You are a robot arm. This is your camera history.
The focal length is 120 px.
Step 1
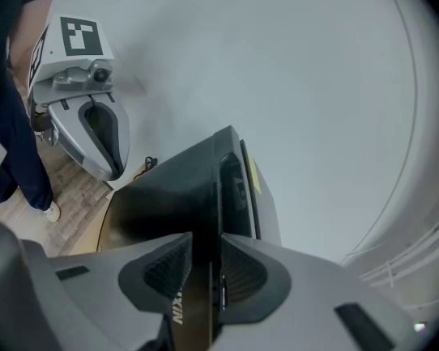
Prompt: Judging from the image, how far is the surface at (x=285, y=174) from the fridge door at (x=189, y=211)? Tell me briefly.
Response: Roughly 52.4 cm in a straight line.

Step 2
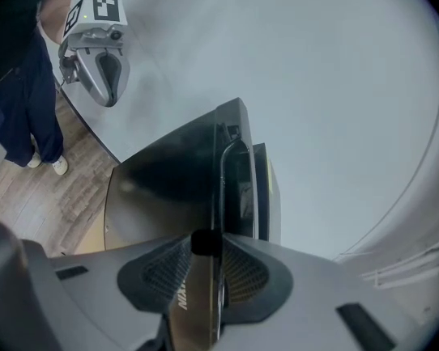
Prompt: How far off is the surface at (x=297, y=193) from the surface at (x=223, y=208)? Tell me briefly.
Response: approx 69.2 cm

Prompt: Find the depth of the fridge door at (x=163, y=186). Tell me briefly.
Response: The fridge door at (x=163, y=186) sits about 13.9 cm away.

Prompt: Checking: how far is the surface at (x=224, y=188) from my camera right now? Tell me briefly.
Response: The depth is 11.8 cm.

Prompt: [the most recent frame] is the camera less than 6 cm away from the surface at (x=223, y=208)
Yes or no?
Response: no

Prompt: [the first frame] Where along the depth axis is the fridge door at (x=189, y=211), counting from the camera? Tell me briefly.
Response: 12.8 cm, roughly.

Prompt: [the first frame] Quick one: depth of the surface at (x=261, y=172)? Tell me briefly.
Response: It's about 54.2 cm away.

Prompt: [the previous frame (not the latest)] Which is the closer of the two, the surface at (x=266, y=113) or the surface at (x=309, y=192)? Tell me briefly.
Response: the surface at (x=266, y=113)

